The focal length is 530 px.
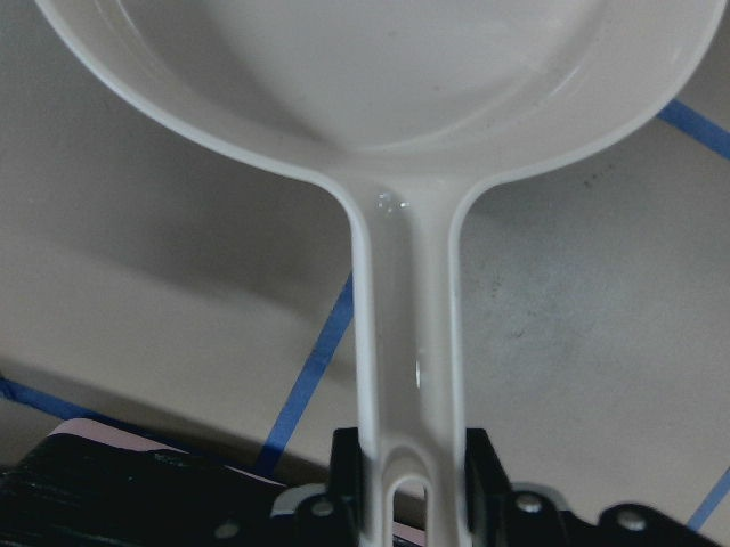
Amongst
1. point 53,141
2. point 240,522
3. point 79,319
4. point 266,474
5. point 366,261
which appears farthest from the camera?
point 266,474

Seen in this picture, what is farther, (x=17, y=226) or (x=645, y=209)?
(x=645, y=209)

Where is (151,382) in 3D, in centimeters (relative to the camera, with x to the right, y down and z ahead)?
(-9.9, 4.9, 24.1)

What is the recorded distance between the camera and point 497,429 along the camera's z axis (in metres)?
0.27

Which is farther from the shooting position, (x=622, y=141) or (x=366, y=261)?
(x=622, y=141)

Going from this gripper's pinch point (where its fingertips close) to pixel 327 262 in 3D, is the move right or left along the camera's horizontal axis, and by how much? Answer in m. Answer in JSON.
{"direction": "left", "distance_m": 0.030}

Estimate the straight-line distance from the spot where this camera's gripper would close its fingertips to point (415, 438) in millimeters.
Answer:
21

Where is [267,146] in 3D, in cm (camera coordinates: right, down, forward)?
(-3.5, -4.5, 18.4)

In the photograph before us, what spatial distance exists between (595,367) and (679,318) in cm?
4.7

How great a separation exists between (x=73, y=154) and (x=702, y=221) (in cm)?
27.8

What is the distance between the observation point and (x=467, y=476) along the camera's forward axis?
0.14 metres

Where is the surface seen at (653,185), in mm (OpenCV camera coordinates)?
(129, -41, 240)

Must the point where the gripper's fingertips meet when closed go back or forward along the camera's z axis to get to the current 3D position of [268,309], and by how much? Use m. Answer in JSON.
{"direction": "forward", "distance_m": 0.077}

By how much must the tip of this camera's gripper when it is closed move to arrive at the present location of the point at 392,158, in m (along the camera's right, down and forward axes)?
(-0.004, -0.098, 0.021)

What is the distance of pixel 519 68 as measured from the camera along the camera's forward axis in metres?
0.20

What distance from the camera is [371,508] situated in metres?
0.14

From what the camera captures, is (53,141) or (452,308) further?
(53,141)

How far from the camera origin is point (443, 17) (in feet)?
0.65

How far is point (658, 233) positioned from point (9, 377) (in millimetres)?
302

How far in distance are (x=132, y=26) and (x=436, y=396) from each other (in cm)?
15.6

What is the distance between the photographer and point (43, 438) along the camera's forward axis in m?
0.23

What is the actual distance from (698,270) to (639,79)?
0.12 metres

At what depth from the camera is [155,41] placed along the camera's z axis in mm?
181

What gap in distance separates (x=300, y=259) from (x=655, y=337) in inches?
7.02

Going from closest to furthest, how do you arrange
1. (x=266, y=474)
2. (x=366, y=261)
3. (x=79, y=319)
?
(x=366, y=261), (x=79, y=319), (x=266, y=474)

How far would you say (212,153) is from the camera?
0.711 feet

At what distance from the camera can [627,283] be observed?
0.25 meters
